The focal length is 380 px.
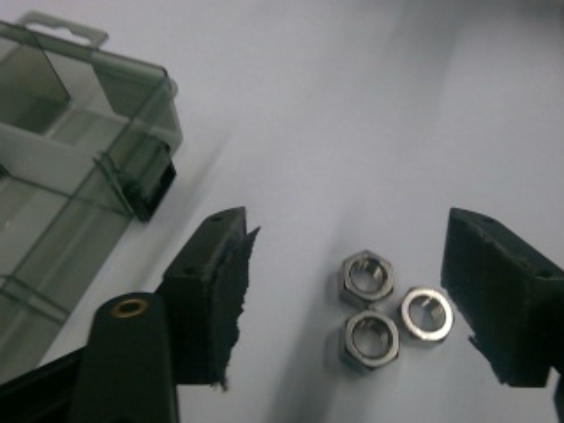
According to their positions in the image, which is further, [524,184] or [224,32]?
[224,32]

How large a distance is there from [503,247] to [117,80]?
0.169 metres

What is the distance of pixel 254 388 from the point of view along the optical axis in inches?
5.54

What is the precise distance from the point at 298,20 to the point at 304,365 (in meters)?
0.218

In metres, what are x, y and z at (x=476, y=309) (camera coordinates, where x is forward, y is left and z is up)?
(0.086, -0.046, -0.023)

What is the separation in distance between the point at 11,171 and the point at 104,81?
5.6 cm

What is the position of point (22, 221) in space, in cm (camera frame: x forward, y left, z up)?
(17.1, 11.0, -0.4)

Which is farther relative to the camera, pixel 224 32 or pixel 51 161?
pixel 224 32

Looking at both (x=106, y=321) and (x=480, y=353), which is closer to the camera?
(x=106, y=321)

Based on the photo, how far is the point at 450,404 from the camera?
139 millimetres

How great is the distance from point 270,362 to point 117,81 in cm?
13.8

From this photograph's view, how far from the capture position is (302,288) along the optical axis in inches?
6.33

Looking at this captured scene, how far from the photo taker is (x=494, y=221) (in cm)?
9.1

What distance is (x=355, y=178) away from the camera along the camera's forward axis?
19.0 cm

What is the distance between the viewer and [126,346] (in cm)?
5.7

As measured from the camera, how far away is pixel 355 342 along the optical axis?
0.485 ft

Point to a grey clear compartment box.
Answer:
(29,175)

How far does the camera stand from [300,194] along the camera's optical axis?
0.605 feet
